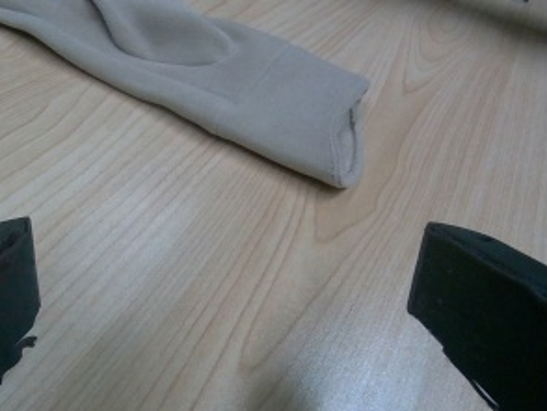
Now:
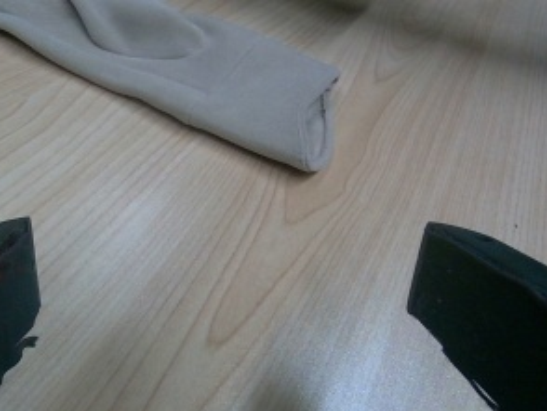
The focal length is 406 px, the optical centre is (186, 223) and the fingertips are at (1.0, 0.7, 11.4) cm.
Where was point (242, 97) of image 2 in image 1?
[271, 107]
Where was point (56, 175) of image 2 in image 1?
[80, 185]
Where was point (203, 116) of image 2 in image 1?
[231, 126]
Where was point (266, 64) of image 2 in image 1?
[295, 73]
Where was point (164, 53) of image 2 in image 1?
[190, 59]
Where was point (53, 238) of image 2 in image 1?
[77, 253]
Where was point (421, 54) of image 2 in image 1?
[449, 64]
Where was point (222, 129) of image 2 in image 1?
[250, 140]
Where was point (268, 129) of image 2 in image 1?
[299, 142]
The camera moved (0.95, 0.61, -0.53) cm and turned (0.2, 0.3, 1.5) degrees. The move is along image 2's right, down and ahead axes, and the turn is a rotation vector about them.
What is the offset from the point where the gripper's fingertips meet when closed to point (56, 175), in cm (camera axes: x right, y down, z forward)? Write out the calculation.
In image 1: (80, 185)
Lens distortion: small
Corrected for the turn = (80, 185) rotated by (-0.2, -0.3, -1.5) degrees = (77, 189)
Shift in x = 77 − 56 = 21 px
Pixels from centre = 77 − 186 = -109 px
Depth = (focal length × move right − pixels from centre × move ahead) / shift = (406 × 0.95 − (-109) × (-0.53)) / 21 = (385.7 − 57.77) / 21 = 327.93 / 21 = 15.6 cm
Right of the camera = (x − centre x) × depth / focal length = (56 − 186) × 15.6 / 406 = -5.0 cm
Down from the camera = (y − centre y) × depth / focal length = (175 − 223) × 15.6 / 406 = -1.8 cm
Offset = (right, down, depth) − fingertips = (-5.0, -1.8, 15.6) − (1.0, 0.7, 11.4) = (-6.0, -2.5, 4.2) cm
Is that point where the fingertips would close? no
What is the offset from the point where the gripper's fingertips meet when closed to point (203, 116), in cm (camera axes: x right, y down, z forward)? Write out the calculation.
In image 1: (231, 126)
Lens distortion: small
Corrected for the turn = (231, 126) rotated by (-0.2, -0.3, -1.5) degrees = (226, 126)
Shift in x = 226 − 203 = 23 px
Pixels from centre = 226 − 186 = 40 px
Depth = (focal length × move right − pixels from centre × move ahead) / shift = (406 × 0.95 − 40 × (-0.53)) / 23 = (385.7 − (-21.2)) / 23 = 406.9 / 23 = 17.7 cm
Right of the camera = (x − centre x) × depth / focal length = (203 − 186) × 17.7 / 406 = 0.7 cm
Down from the camera = (y − centre y) × depth / focal length = (116 − 223) × 17.7 / 406 = -4.7 cm
Offset = (right, down, depth) − fingertips = (0.7, -4.7, 17.7) − (1.0, 0.7, 11.4) = (-0.3, -5.4, 6.3) cm
Is that point where the fingertips would close? no
